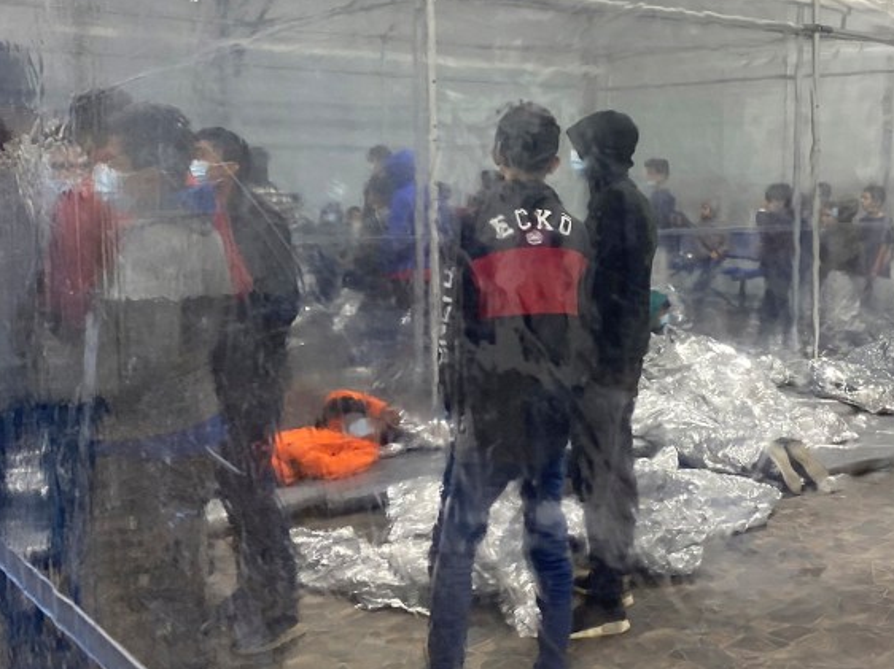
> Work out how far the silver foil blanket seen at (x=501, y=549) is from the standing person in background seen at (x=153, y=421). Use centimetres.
103.7 cm.
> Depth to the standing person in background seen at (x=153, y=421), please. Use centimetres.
308.8 cm.
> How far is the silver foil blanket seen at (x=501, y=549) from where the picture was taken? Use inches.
144.4 in.
